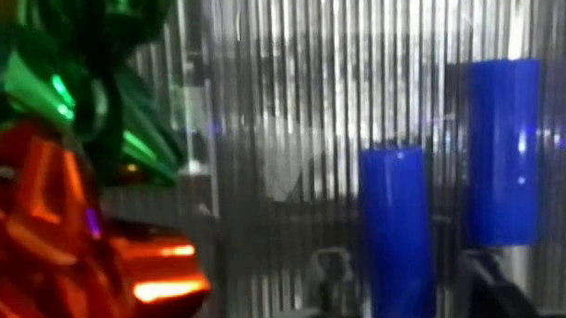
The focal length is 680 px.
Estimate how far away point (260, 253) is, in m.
0.182
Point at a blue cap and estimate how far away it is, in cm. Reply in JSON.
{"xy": [394, 189], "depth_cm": 16.7}
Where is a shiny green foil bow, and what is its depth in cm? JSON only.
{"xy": [17, 14], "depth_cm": 10.4}
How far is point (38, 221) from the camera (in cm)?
11.1
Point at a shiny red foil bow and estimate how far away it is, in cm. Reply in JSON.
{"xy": [74, 288], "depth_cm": 11.4}
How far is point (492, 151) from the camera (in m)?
0.161
